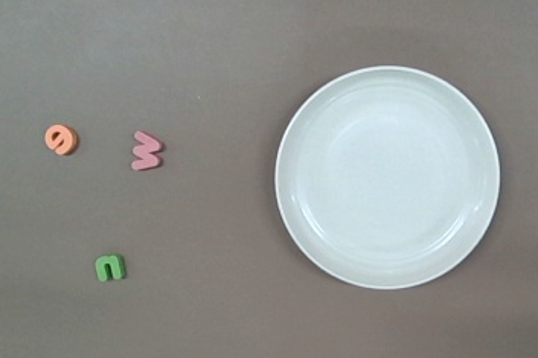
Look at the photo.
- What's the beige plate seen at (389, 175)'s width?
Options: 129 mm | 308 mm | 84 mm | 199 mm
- 199 mm
